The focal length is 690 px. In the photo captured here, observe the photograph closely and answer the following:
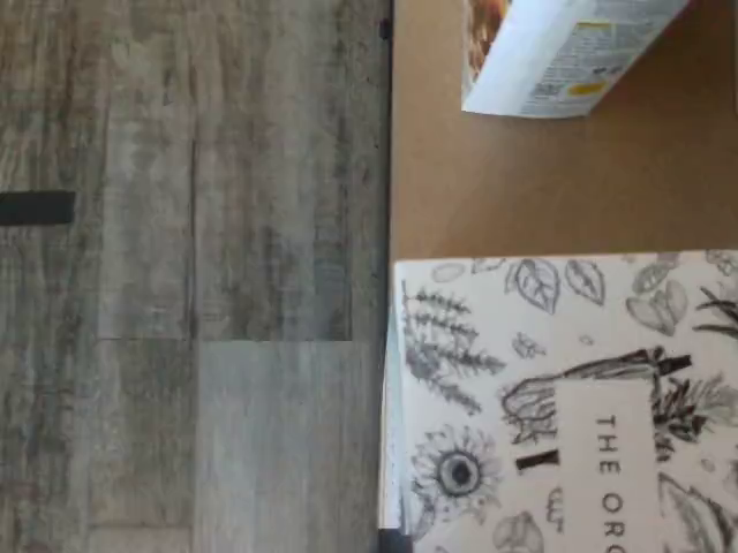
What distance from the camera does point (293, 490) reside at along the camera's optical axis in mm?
369

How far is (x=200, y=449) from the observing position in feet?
1.212

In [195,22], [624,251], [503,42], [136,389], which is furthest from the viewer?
[195,22]

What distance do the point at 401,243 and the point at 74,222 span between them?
0.189 m

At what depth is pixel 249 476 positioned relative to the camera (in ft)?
1.211

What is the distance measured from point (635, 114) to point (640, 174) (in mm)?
28

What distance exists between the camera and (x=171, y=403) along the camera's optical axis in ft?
1.219

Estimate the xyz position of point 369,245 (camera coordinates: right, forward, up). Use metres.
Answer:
(-0.005, 0.387, 0.024)

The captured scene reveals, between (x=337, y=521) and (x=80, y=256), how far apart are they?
19.8 cm

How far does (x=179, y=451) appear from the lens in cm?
36.9

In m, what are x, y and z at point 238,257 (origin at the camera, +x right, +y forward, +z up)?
(-0.077, 0.383, 0.018)

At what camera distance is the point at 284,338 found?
1.242 feet

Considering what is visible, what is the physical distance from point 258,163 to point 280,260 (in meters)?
0.057

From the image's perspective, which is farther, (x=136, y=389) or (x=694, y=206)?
(x=136, y=389)

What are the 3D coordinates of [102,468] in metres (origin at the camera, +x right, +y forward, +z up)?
(-0.145, 0.366, -0.094)

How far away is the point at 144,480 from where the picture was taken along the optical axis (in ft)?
1.201

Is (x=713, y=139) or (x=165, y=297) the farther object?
(x=165, y=297)

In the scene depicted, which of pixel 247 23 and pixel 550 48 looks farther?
pixel 247 23

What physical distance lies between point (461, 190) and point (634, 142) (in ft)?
0.271

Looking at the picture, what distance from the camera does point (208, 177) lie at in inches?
15.25

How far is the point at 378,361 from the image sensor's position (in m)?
0.379

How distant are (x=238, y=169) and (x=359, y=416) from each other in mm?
152

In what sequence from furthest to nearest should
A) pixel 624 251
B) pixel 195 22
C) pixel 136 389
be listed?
pixel 195 22
pixel 136 389
pixel 624 251
